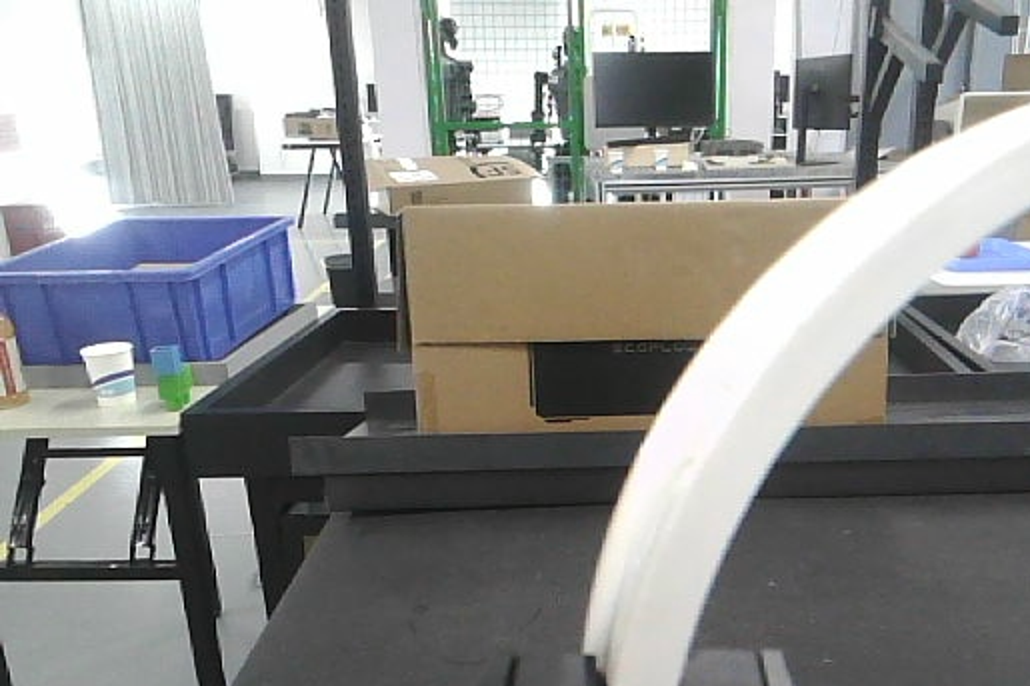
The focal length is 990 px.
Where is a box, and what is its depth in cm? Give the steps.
Pixel: (557, 319)
Edge pixels: (619, 205), (623, 429)
Size in the image = sqrt((623 - 619)**2 + (429 - 205)**2) = 224 px
Real size ~ 21.3 cm
Depth = focal length * real size / size in the image = 990 * 21.3 / 224 = 94.1 cm
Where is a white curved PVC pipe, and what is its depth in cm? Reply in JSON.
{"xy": [749, 389], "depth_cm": 8.8}
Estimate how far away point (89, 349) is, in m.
1.349
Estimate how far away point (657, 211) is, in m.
0.904
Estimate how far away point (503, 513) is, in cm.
96.2
